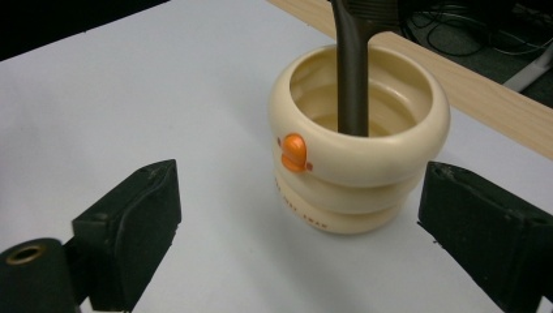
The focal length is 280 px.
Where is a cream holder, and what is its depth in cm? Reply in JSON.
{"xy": [348, 176], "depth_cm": 14.2}
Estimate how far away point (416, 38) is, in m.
1.45
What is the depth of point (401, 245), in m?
0.20
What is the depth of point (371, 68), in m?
0.18
